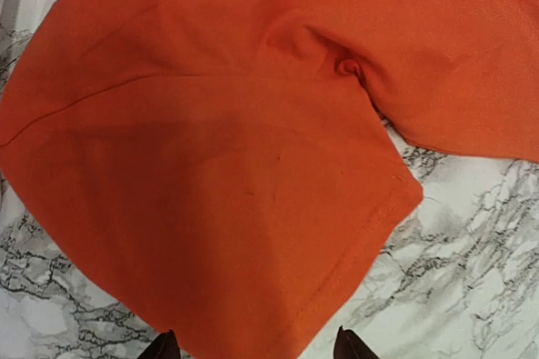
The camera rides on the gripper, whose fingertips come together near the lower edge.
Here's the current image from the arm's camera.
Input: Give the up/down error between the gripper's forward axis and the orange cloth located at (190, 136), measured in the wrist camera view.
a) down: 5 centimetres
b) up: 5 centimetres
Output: b
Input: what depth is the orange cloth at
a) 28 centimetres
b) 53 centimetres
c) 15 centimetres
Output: c
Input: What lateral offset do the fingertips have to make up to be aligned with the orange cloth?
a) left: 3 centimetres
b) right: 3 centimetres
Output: a
